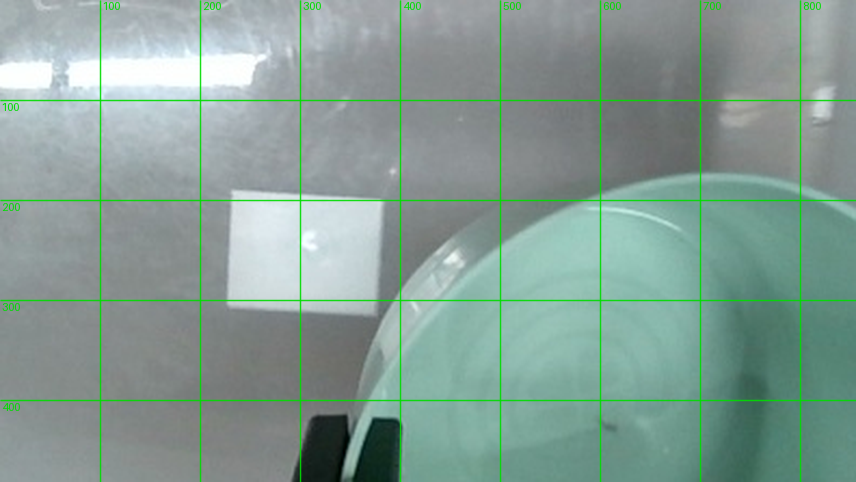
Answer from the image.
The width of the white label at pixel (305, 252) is four centimetres.
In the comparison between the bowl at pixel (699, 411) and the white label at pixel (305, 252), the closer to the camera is the bowl.
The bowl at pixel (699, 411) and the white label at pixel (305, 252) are twelve centimetres apart.
